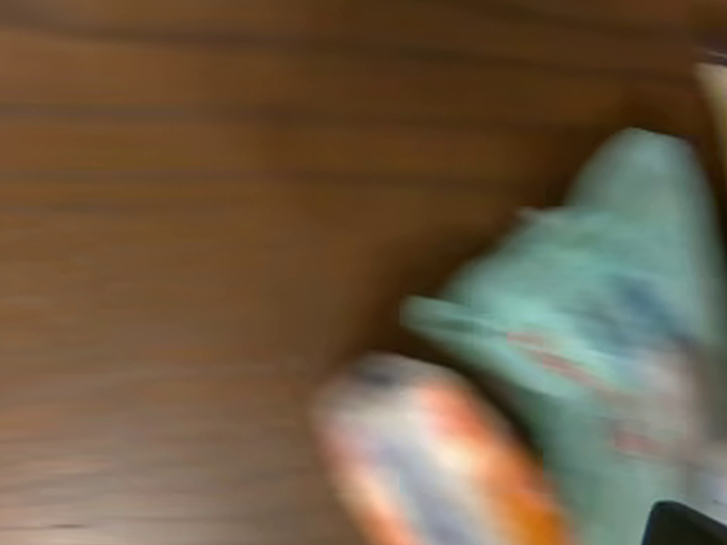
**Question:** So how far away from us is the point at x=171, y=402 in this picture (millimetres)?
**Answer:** approximately 209 mm

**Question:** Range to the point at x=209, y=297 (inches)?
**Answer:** approximately 8.3 in

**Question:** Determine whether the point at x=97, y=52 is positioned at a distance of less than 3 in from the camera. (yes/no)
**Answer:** no

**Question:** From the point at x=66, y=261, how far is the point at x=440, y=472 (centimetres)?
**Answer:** approximately 12.2 cm

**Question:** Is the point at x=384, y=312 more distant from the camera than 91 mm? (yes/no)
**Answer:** yes

